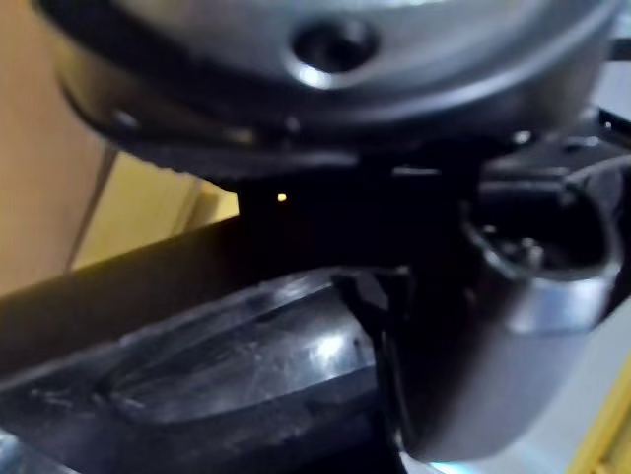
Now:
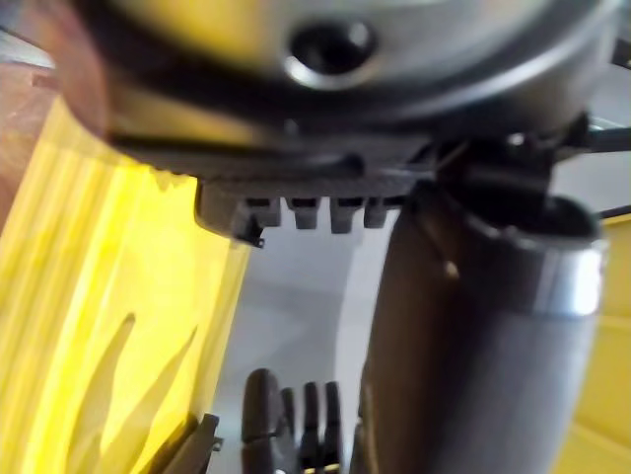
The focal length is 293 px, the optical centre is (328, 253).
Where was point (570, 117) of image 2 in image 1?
on the gripper
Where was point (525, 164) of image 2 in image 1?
moved
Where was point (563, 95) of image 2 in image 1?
on the gripper
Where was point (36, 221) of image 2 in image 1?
out of view
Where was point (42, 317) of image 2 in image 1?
out of view
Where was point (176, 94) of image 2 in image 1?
on the gripper
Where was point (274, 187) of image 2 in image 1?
on the gripper
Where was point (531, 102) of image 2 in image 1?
on the gripper
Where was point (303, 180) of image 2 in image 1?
on the gripper
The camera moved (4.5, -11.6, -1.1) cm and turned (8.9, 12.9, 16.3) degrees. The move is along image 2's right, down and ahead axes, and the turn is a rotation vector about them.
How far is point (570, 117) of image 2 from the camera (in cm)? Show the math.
In image 1: it moves with the camera, so can't triangulate
Depth ≈ 4.9 cm
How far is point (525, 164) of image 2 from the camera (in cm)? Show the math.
In image 1: it moved, so can't triangulate
Depth ≈ 5.1 cm
